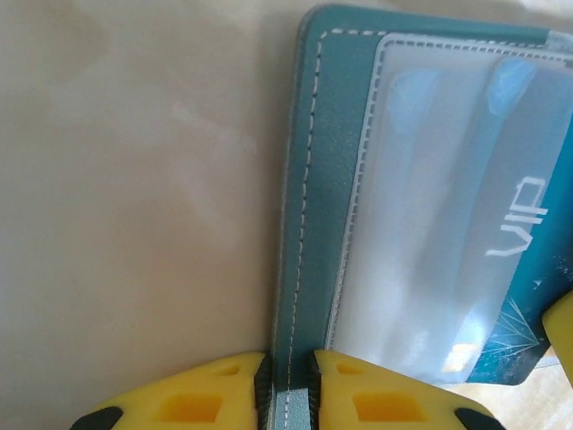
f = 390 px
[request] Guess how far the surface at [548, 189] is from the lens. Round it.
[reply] Approximately 4 in.
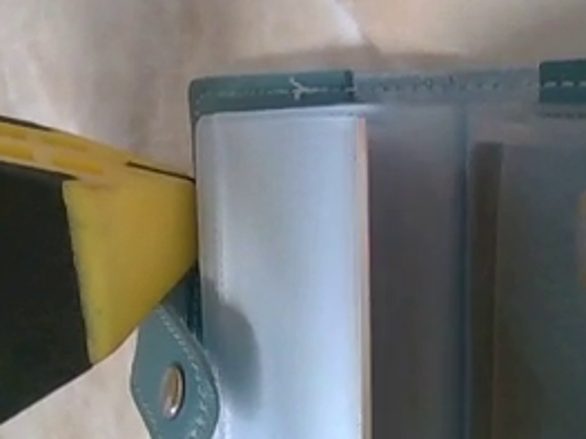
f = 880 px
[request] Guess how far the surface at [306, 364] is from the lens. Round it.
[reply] Approximately 6 in.
